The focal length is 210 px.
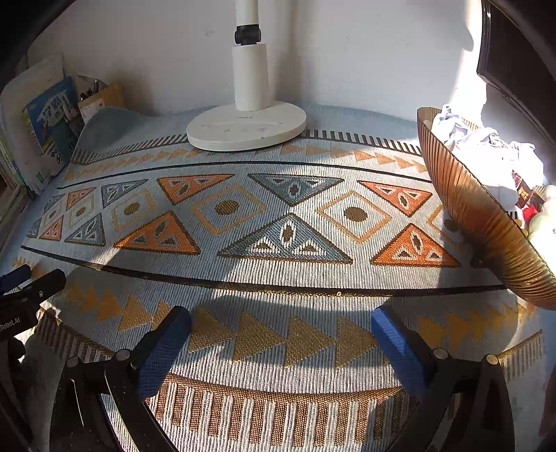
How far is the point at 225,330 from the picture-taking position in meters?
0.108

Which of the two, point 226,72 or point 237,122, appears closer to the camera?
point 237,122

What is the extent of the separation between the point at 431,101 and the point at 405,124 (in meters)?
0.082

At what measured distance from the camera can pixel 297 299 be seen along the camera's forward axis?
0.118m

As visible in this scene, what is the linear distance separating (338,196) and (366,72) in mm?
262

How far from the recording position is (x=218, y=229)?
0.487 ft

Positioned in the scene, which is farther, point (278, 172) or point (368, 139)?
point (368, 139)

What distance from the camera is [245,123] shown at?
224 mm

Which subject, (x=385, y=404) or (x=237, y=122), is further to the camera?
(x=237, y=122)

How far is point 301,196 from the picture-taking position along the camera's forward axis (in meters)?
0.168

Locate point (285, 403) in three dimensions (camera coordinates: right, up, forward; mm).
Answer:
(3, -77, 85)

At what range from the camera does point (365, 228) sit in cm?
14.8

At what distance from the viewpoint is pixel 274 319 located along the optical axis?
0.367ft

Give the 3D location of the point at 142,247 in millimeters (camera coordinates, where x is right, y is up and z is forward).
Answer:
(-105, 0, 141)

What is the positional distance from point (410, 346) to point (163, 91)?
1.555 feet

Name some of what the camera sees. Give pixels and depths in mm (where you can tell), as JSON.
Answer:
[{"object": "mat", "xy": [288, 278], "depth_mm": 126}, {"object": "dark monitor", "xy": [514, 63]}, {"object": "amber ribbed bowl", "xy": [487, 226]}]

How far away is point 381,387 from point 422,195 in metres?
0.175

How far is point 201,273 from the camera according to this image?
12.8 centimetres
